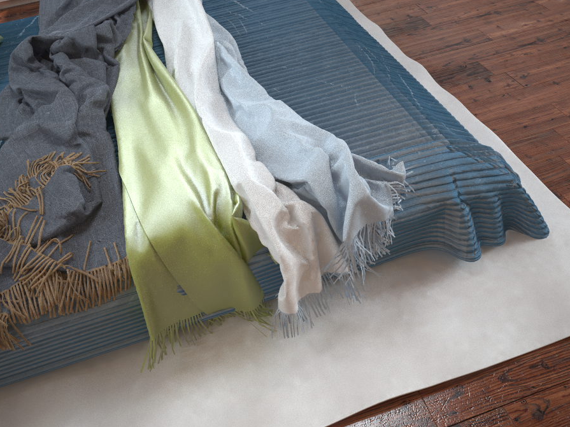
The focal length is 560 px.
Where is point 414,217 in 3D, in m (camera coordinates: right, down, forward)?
(0.35, 0.01, 1.54)

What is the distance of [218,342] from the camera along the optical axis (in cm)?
157

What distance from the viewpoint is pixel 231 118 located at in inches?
69.0

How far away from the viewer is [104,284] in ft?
4.64

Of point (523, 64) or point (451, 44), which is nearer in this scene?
point (523, 64)

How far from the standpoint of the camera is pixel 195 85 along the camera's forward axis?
1801mm

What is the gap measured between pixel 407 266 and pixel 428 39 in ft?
4.64

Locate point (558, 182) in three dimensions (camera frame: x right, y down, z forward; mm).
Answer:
(900, -104, 1852)

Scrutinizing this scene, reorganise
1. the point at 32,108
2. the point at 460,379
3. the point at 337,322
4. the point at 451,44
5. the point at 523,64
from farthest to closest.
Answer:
the point at 451,44, the point at 523,64, the point at 32,108, the point at 337,322, the point at 460,379

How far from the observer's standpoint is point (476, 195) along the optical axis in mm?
1566

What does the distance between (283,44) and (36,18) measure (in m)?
1.32

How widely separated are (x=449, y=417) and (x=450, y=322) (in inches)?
9.0

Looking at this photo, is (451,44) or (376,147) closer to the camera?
(376,147)

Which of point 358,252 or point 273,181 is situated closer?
point 273,181

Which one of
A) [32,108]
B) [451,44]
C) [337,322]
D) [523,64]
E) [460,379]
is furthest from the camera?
[451,44]

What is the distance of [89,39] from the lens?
1.92m

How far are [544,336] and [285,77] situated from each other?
111 centimetres

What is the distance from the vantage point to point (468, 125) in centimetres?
209

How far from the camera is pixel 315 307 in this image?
160 cm

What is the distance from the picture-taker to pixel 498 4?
2786 millimetres

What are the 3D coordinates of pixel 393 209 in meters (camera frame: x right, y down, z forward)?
(0.28, -0.01, 1.49)

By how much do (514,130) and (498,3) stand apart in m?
1.11

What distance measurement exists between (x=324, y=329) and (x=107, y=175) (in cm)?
74
